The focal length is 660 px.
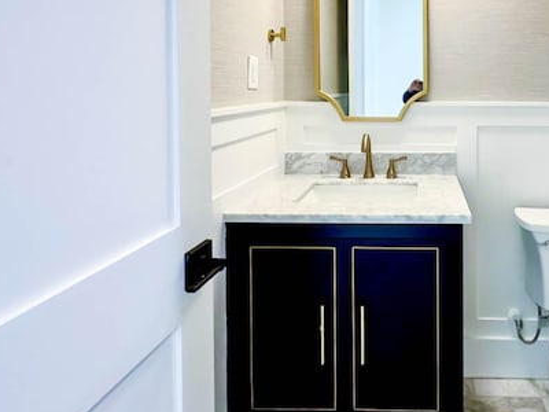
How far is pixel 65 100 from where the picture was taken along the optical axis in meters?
0.62

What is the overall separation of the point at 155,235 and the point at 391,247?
1.09 metres

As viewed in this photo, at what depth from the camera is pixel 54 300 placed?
611 mm

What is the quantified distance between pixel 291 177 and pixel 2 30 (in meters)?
2.13

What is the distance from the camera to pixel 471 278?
270 cm

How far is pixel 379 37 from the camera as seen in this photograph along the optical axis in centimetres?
260

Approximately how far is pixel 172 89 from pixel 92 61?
0.21 meters

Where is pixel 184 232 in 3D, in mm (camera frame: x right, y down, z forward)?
(-123, 37, 928)

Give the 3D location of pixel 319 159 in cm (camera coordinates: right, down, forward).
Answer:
(18, -19, 271)

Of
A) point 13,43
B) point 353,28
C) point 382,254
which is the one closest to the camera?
point 13,43

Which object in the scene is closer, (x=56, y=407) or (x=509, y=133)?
(x=56, y=407)

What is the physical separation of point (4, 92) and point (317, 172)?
2.21m

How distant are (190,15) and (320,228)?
1017 millimetres

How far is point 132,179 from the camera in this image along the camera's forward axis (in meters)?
0.77

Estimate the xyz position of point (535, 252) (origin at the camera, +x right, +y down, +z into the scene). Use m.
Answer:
(0.98, 0.17, 2.44)

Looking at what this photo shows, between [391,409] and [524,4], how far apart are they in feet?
5.45

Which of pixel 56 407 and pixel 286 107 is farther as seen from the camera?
pixel 286 107

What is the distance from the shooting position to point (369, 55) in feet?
8.65

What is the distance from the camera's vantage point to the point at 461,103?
2.61 meters

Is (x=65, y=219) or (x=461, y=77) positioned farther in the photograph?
(x=461, y=77)

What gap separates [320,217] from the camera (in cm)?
183

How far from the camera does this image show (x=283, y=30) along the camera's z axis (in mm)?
2469

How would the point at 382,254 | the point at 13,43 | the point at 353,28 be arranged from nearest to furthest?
the point at 13,43
the point at 382,254
the point at 353,28
